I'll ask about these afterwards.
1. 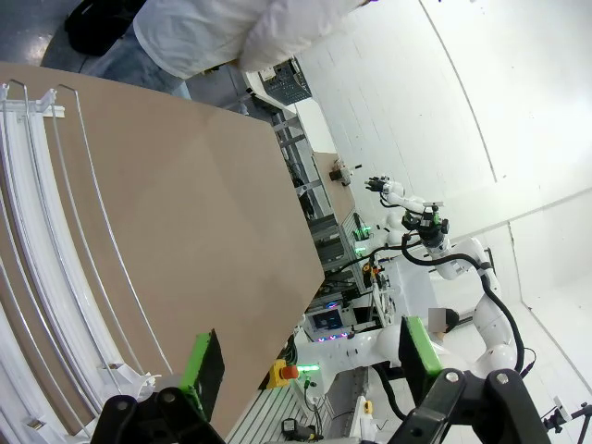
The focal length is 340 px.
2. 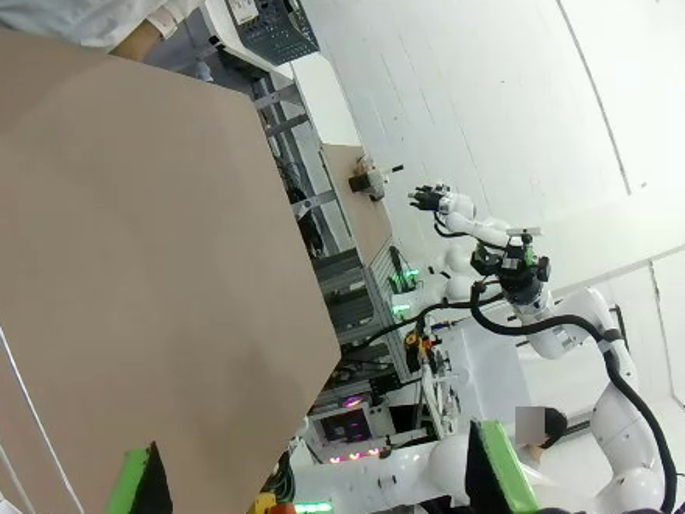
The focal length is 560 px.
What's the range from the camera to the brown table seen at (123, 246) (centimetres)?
56.8cm.
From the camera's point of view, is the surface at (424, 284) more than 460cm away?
No.
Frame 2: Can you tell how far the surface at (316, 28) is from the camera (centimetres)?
400.4cm.
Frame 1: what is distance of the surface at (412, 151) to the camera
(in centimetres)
381.7cm.
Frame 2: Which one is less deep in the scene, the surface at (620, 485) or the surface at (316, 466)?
The surface at (620, 485).
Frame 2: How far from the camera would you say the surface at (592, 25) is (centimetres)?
353.4cm.
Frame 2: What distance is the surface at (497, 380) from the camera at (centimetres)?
289.4cm.
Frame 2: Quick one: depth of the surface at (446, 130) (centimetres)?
398.2cm.
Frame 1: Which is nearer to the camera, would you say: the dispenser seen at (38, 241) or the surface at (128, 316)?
The dispenser seen at (38, 241).
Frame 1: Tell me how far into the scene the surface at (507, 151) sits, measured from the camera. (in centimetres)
343.5cm.
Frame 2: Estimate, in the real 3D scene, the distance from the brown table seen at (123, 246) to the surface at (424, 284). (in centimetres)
271.4cm.
